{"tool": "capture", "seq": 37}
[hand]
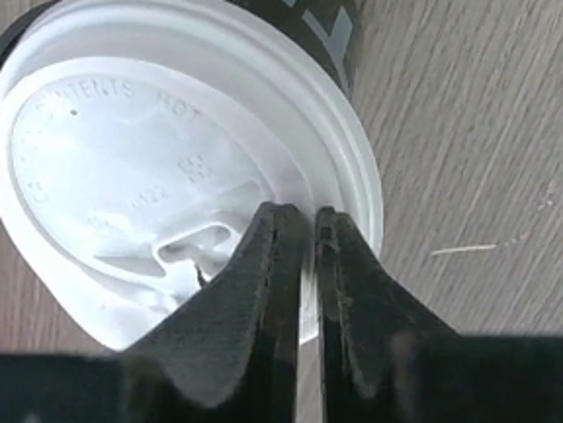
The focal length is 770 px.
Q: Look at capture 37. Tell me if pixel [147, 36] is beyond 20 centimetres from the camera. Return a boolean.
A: false
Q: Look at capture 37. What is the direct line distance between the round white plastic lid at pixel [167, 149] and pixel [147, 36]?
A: 2.1 centimetres
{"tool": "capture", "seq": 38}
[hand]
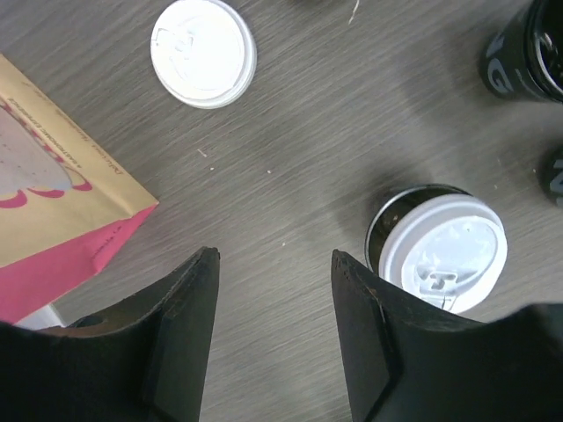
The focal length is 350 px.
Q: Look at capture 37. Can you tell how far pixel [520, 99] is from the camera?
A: 23.9 centimetres
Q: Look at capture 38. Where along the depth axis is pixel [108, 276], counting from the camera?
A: 37.2 centimetres
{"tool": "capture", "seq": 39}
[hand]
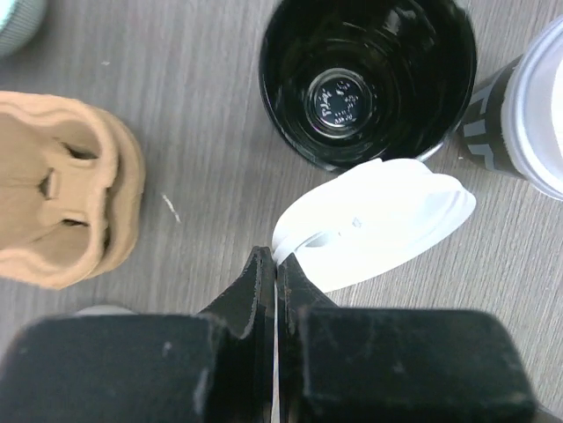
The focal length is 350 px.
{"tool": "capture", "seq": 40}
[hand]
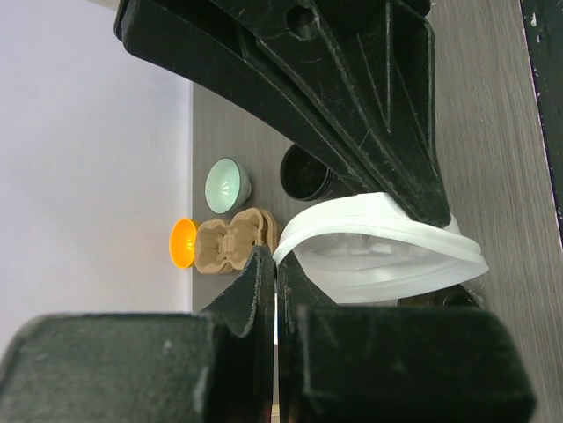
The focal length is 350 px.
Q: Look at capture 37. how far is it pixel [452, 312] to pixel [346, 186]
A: 16.7 centimetres
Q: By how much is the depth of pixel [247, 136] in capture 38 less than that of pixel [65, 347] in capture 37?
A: 6.6 centimetres
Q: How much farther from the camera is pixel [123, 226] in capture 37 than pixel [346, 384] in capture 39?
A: 12.9 centimetres
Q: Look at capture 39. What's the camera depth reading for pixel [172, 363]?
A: 3.1 centimetres
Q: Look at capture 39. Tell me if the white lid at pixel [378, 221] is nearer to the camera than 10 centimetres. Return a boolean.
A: false
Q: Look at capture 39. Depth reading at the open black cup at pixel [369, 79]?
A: 22.0 centimetres
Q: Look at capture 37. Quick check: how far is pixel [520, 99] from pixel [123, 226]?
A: 14.0 centimetres
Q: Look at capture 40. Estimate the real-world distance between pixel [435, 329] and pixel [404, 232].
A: 8.2 centimetres
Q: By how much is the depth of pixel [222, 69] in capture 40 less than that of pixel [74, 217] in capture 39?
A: 11.1 centimetres
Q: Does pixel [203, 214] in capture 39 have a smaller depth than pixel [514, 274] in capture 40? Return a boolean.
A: true
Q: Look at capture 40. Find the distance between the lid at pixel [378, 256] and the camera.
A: 15.2 centimetres
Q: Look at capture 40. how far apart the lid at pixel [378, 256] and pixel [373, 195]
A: 4.3 centimetres
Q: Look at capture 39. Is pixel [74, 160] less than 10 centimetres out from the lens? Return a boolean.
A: false
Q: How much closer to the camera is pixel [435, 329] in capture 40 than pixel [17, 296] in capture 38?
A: 20.5 centimetres
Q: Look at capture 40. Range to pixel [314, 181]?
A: 55.1 centimetres
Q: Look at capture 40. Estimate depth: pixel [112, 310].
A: 71.4 centimetres
